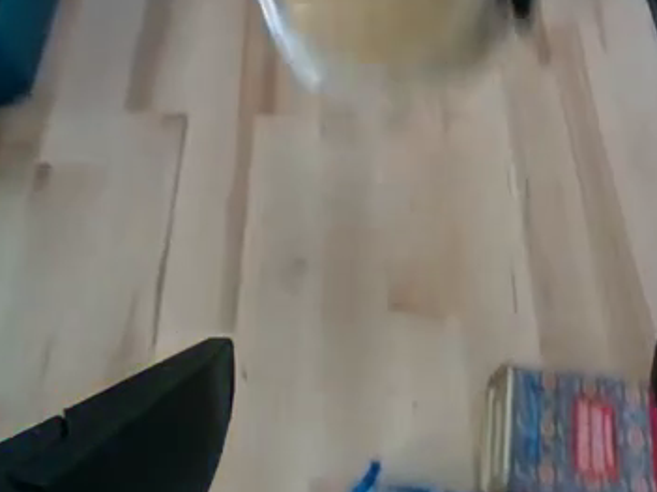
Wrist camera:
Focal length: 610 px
<question>Find the depth of point (242, 92). Roughly is fine.</question>
<answer>43 centimeters</answer>
<question>Give the depth of point (289, 34) relative to the camera. Roughly is fine.</question>
<answer>15 centimeters</answer>
<question>From where the camera sits, does point (620, 217) lie nearer than point (433, 429)? Return a boolean.</question>
<answer>False</answer>
<question>i need the depth for point (122, 348)
Roughly is fine.</question>
<answer>35 centimeters</answer>
<question>How far into the scene is point (352, 197), counting from the camera? Roughly is fine.</question>
<answer>39 centimeters</answer>
